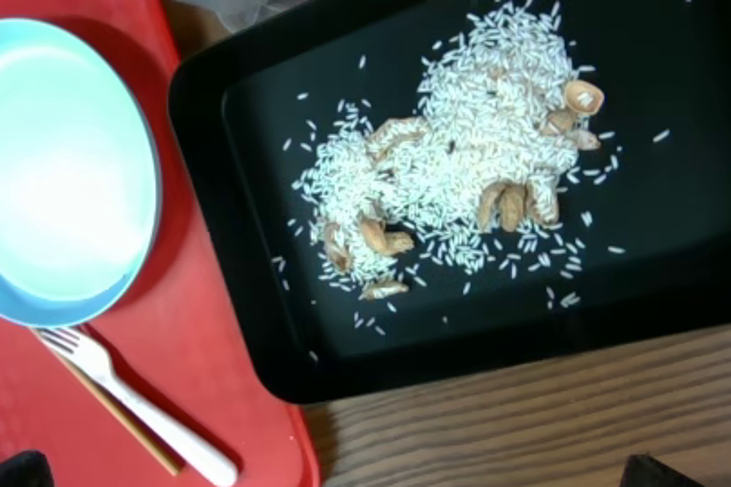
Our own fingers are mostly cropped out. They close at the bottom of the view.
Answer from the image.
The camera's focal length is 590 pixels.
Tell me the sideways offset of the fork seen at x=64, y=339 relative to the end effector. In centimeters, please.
18.1cm left
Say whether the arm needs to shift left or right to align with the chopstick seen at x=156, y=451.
left
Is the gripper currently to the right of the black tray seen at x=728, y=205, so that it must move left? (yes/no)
no
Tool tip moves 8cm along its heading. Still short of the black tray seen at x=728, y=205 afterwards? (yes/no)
yes
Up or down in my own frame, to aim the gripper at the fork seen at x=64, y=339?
down
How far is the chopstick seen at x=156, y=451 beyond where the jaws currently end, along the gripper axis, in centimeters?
about 22.4cm
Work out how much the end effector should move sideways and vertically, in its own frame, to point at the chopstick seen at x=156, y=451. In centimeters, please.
11.7cm left; 19.7cm down
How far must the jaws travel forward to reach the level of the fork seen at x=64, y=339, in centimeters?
about 25.9cm
